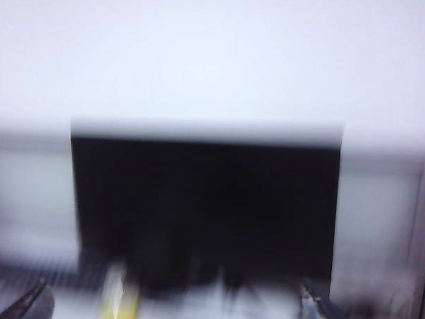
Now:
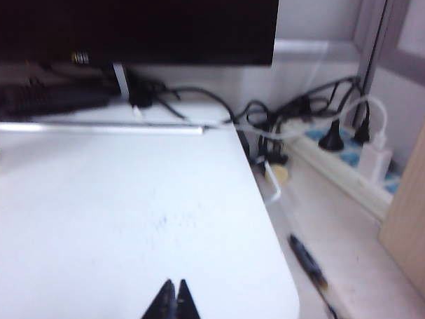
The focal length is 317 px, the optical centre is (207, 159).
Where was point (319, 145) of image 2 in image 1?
out of view
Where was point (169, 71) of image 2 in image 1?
hidden
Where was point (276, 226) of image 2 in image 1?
out of view
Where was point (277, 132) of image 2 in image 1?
out of view
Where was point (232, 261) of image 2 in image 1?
out of view
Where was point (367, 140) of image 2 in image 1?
out of view
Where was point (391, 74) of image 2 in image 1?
out of view
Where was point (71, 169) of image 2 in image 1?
out of view
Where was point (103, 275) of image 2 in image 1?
out of view
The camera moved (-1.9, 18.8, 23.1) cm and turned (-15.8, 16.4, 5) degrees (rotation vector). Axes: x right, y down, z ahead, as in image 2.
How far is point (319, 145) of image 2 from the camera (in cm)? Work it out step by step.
Match in image 1: out of view, so can't triangulate
Depth by eye ≈ 47.9 cm
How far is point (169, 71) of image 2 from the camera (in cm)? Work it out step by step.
Match in image 1: hidden, so can't triangulate
Depth by eye ≈ 56.6 cm
